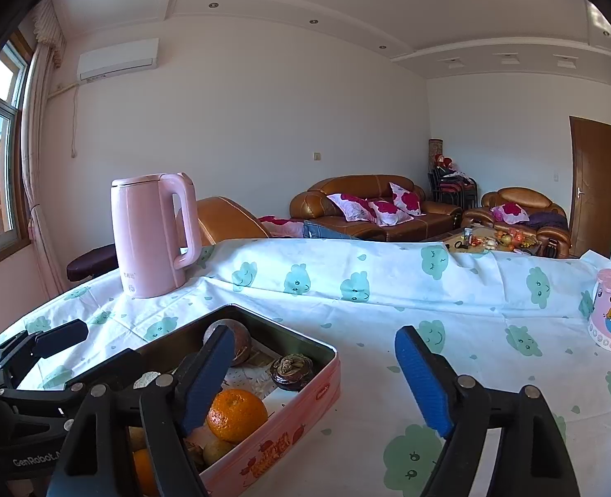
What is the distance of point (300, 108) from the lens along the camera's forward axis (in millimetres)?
2484

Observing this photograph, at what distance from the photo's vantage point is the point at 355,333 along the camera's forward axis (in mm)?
276

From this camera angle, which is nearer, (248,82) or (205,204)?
(205,204)

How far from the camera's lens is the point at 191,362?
8.1 centimetres

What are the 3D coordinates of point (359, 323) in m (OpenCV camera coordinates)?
(0.065, 0.091, 0.293)

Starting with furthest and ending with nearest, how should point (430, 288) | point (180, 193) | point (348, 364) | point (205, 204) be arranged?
point (205, 204) → point (180, 193) → point (430, 288) → point (348, 364)

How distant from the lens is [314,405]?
157 mm

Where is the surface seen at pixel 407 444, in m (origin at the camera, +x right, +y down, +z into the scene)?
(0.074, 0.142, 0.132)

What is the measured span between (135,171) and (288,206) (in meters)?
1.593

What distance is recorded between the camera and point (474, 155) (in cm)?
321.4

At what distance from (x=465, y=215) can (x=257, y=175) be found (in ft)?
8.443

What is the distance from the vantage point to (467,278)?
0.969 ft

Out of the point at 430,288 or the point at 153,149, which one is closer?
the point at 430,288

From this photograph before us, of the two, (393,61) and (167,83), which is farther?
(393,61)

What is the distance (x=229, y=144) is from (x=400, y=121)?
262.7 cm

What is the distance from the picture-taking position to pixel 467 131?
10.487ft

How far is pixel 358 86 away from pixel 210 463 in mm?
3637

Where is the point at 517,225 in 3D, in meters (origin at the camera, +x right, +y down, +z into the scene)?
(2.482, -0.316, 2.191)

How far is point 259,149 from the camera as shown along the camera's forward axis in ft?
7.714

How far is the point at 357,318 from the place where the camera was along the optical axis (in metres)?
0.304

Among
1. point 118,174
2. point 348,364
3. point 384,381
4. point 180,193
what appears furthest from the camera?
point 118,174

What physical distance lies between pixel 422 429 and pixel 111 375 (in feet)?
0.691

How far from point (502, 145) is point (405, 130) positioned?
1.615m
